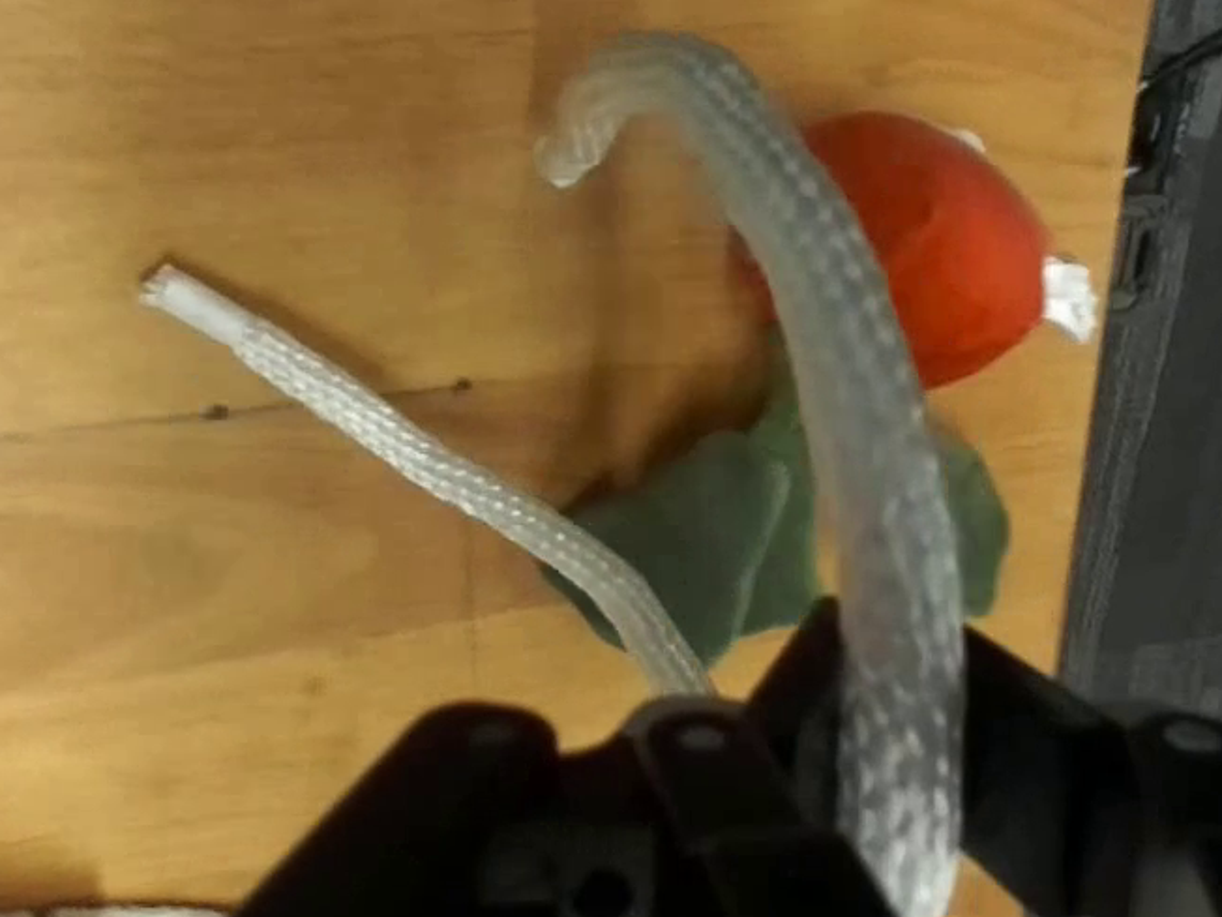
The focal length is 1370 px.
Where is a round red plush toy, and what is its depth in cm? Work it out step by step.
Position in the image: (947, 257)
Edge pixels: (891, 113), (1006, 353)
Apparent span = sqrt((1006 - 891)^2 + (353 - 113)^2) = 266 px
True span ≈ 7.4 cm
Distance = focal length * true span / apparent span = 1370 * 7.4 / 266 = 38.1 cm
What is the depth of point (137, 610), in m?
0.39
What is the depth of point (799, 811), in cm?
11.1
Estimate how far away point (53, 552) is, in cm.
37.0
